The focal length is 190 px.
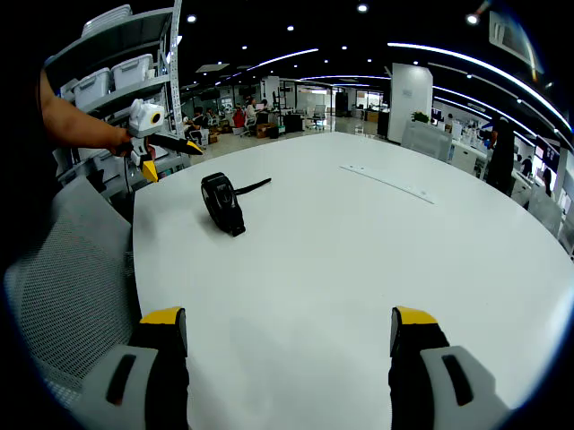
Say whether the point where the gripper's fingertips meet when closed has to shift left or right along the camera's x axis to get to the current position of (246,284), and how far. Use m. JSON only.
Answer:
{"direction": "left", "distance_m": 0.058}

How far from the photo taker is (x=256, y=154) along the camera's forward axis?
0.68 meters

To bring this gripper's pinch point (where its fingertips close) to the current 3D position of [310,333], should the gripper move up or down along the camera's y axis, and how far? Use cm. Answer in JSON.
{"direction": "down", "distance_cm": 5.2}

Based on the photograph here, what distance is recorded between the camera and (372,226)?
305 mm

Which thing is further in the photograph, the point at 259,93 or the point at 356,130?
the point at 259,93

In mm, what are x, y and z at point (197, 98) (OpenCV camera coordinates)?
(-3128, -4183, 4868)

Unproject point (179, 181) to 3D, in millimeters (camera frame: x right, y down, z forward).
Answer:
(-353, -128, 525)

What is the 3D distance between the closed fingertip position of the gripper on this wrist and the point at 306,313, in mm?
73

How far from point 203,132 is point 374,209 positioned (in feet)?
14.90

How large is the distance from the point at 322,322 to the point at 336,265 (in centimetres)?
8.3

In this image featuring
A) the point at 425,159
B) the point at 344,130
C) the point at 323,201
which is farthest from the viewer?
the point at 344,130

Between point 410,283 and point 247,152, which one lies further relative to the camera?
point 247,152

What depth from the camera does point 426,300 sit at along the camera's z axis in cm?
17.8

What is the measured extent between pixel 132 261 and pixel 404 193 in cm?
61.0

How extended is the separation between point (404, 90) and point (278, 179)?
18.777 ft

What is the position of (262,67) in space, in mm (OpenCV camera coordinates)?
(-927, -5136, 4744)

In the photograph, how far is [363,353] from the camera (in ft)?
0.47

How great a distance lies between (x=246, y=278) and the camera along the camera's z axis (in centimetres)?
22.8

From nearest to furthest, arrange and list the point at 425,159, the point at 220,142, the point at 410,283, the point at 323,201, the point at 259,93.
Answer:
the point at 410,283 → the point at 323,201 → the point at 425,159 → the point at 220,142 → the point at 259,93

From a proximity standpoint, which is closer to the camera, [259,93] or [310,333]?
[310,333]

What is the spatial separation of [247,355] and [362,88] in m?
6.85

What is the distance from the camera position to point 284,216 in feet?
1.11

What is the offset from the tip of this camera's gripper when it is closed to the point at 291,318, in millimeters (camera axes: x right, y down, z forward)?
(-2, 41, 57)

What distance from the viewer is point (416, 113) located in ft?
8.15

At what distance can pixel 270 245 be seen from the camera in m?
0.28

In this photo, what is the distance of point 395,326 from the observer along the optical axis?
8.5cm

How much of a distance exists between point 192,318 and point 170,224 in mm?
229
